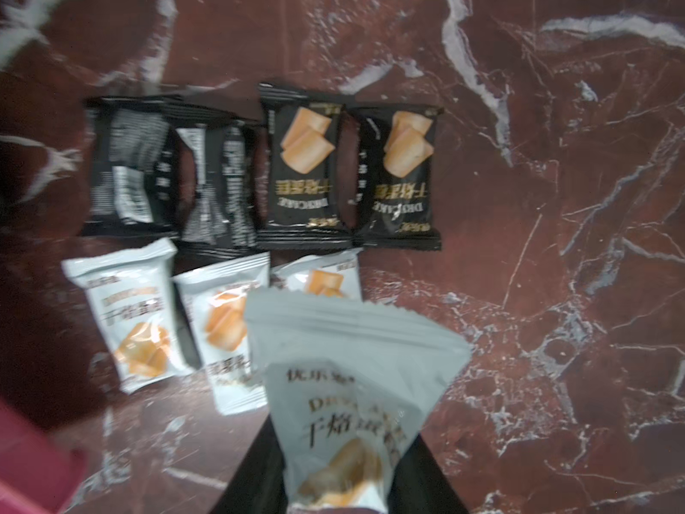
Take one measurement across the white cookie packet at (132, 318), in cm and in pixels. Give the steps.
Actual span ≈ 7.4 cm
Opposite edges: (117, 251), (147, 384)
Span in pixels = √((147 - 117)² + (384 - 251)²) = 136 px
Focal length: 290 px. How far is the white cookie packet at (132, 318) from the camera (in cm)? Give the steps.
Distance = focal length × actual span / span in pixels = 290 × 7.4 / 136 = 15.8 cm
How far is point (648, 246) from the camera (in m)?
0.186
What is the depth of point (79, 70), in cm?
16.8
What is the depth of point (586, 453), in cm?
20.3
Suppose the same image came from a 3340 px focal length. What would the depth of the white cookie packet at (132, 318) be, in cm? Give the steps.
Distance = focal length × actual span / span in pixels = 3340 × 7.4 / 136 = 181.7 cm
